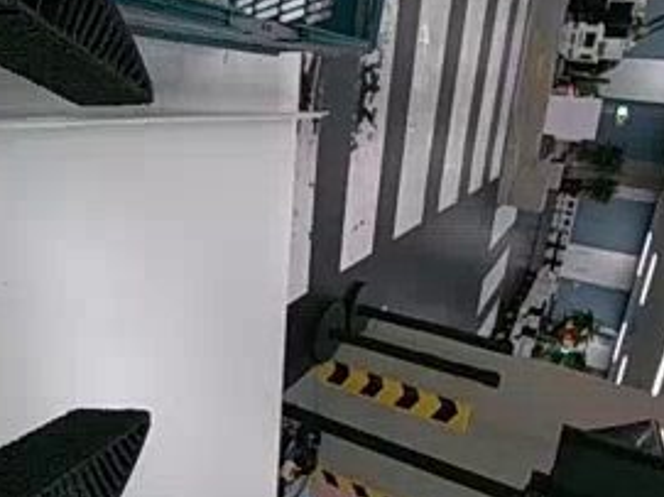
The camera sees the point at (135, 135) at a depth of 1.5 feet.
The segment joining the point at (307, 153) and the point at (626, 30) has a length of 27.8 feet.
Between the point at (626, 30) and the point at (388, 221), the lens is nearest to the point at (388, 221).
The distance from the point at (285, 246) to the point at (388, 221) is 8.5 feet.
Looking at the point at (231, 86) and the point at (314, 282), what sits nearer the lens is the point at (231, 86).
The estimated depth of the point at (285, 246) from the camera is 2.3 feet.
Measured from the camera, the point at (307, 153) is 7.2 feet away.
